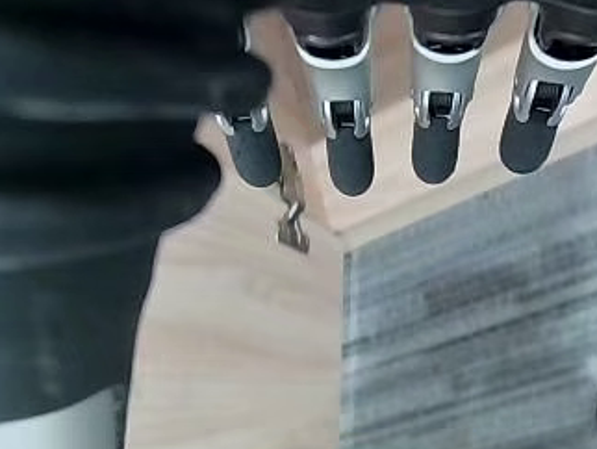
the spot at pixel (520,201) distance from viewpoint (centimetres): 64.2
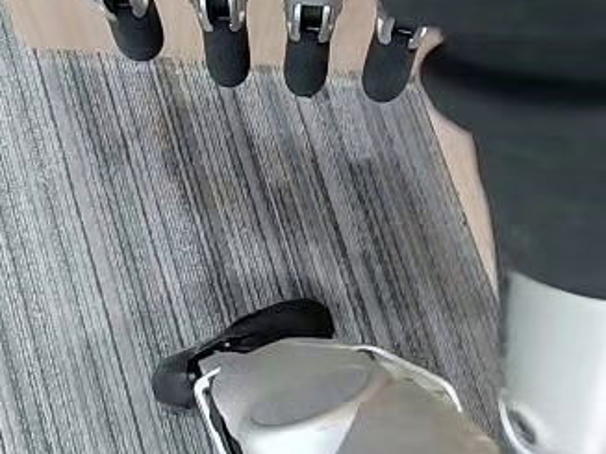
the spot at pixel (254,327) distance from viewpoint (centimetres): 56.1
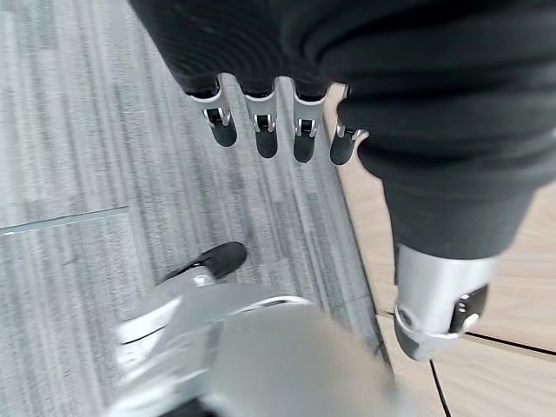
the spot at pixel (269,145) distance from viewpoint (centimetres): 18.5
